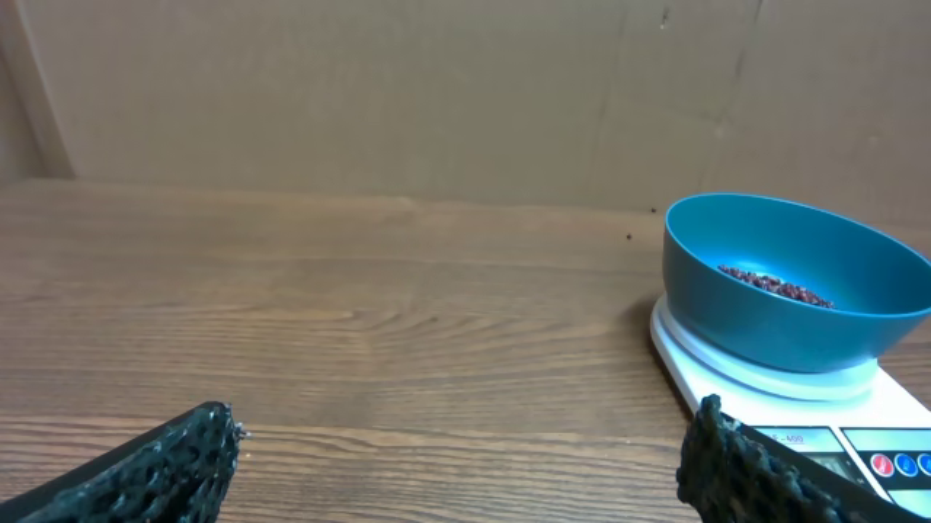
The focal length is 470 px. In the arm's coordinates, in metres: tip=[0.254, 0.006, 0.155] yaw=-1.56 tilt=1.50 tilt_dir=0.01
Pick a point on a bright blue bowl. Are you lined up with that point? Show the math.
Bright blue bowl: pixel (780, 238)
Spot straight below the gripper: below the picture
Error right in the picture ~ 0.268 m
Error up in the picture ~ 0.283 m
Picture right, in the arm's axes = (cos(yaw), sin(yaw)) = (cos(-1.56), sin(-1.56)) = (0.011, -1.000)
Picture up, in the arm's axes = (-sin(yaw), cos(yaw)) = (1.000, 0.011)
Move = error right * picture right + error up * picture up = 0.268 * (0.011, -1.000) + 0.283 * (1.000, 0.011) = (0.286, -0.265) m
New position = tip + move = (0.254, 0.006) + (0.286, -0.265) = (0.540, -0.259) m
Distance to move = sqrt(0.286**2 + (-0.265)**2) = 0.390 m
Lined up (within 0.02 m)? 0.390 >= 0.02, so no
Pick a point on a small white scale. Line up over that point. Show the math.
Small white scale: pixel (845, 416)
Spot straight below the gripper: below the picture
Error right in the picture ~ 0.250 m
Error up in the picture ~ 0.141 m
Picture right, in the arm's axes = (cos(yaw), sin(yaw)) = (cos(-1.56), sin(-1.56)) = (0.011, -1.000)
Picture up, in the arm's axes = (-sin(yaw), cos(yaw)) = (1.000, 0.011)
Move = error right * picture right + error up * picture up = 0.250 * (0.011, -1.000) + 0.141 * (1.000, 0.011) = (0.144, -0.248) m
New position = tip + move = (0.254, 0.006) + (0.144, -0.248) = (0.398, -0.242) m
Distance to move = sqrt(0.144**2 + (-0.248)**2) = 0.287 m
Lined up to begin with (within 0.02 m)? 0.287 >= 0.02, so no
